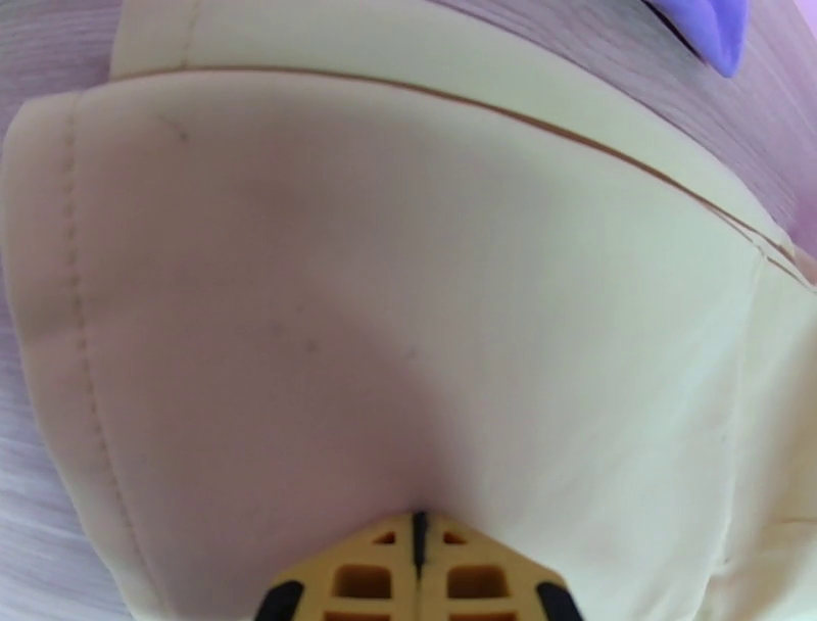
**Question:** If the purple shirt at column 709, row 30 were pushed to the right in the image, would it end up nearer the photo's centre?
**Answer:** no

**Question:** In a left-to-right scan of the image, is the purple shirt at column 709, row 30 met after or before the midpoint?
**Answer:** after

